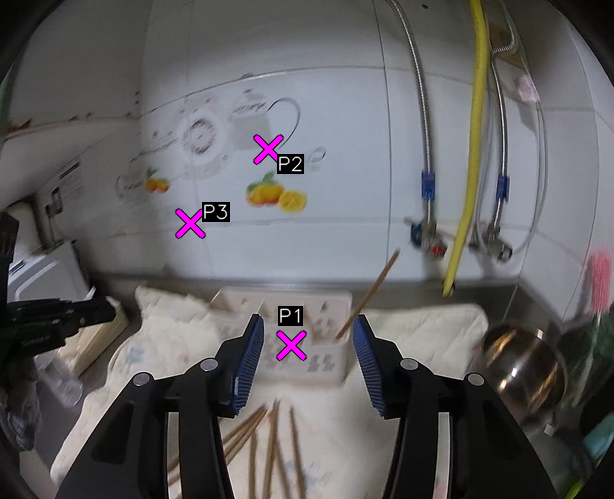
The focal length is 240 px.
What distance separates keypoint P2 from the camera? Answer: 33.5 cm
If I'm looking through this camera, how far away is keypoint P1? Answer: 29.5 cm
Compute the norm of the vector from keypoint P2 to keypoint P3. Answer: 20.5 cm
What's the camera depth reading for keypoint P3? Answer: 40.8 cm
